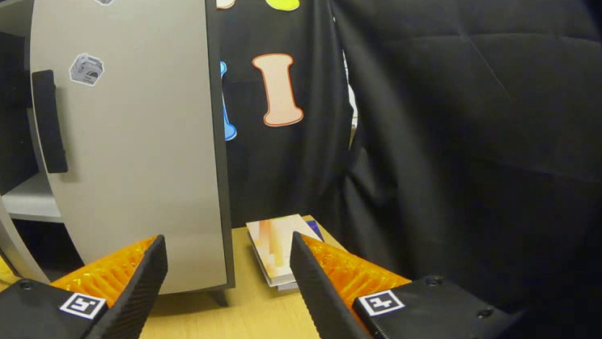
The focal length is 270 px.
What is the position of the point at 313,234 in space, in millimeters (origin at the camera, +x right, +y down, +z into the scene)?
(43, 207, 715)

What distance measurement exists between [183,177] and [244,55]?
0.682 metres

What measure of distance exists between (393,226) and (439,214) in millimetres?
226

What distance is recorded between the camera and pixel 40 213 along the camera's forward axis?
10.90 inches

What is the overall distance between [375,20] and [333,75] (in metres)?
0.325

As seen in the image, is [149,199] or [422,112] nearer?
[149,199]

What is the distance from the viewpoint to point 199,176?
35.8 cm

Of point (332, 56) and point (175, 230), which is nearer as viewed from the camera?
point (175, 230)

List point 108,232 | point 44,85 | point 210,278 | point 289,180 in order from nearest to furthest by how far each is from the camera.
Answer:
point 44,85, point 108,232, point 210,278, point 289,180

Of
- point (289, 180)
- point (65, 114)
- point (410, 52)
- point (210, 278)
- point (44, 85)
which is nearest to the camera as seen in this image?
point (44, 85)

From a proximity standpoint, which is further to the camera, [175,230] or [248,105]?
[248,105]

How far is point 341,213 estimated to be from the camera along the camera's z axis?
1.210 metres

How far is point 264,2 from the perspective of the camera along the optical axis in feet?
2.700

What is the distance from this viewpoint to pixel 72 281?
6.9cm

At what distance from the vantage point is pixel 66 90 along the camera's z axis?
0.729 feet

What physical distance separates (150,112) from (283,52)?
0.762m

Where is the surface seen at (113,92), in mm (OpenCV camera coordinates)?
(-241, -110, 258)

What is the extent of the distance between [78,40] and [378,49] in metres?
0.908

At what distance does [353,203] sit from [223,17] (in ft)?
3.320

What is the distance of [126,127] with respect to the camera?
284mm

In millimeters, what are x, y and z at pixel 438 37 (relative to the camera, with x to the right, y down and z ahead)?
(449, -399, 603)

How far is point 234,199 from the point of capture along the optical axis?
37.39 inches

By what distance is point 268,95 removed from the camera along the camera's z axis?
0.912 metres
